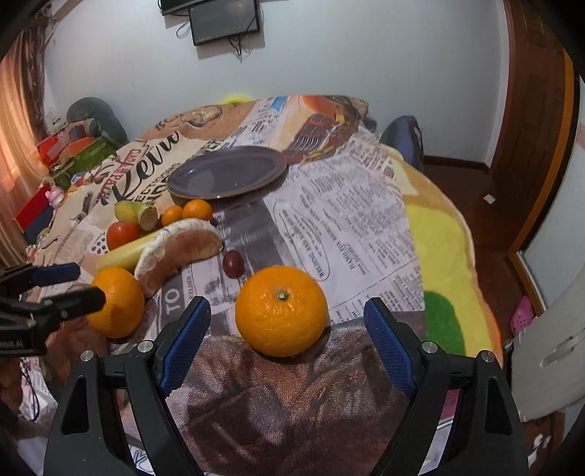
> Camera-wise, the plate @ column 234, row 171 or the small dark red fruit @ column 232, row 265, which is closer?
The small dark red fruit is closer.
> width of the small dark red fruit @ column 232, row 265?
Somewhere near 0.021m.
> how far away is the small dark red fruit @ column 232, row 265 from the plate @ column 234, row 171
0.209m
